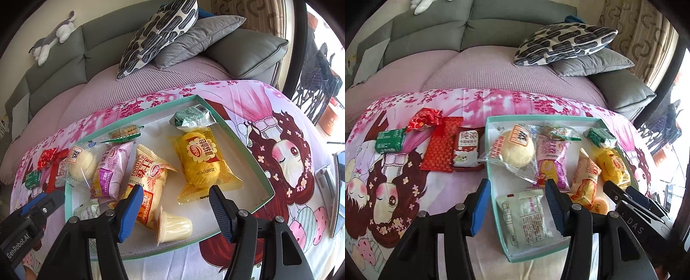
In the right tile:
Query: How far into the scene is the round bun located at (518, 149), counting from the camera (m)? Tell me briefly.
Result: That's 0.165 meters.
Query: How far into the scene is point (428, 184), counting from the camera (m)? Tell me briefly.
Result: That's 0.165 meters.
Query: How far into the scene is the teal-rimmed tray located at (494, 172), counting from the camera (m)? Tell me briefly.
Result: That's 0.191 meters.
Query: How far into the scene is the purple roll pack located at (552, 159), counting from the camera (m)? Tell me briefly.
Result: That's 0.182 meters.
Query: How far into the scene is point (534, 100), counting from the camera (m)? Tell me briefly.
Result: That's 0.313 meters.
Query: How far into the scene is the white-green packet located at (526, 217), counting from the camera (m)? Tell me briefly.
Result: That's 0.150 meters.
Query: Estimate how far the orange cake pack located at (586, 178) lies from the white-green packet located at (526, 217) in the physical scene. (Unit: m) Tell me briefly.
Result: About 0.100 meters.
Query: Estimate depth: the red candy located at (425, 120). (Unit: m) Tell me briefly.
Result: Looks like 0.197 meters.
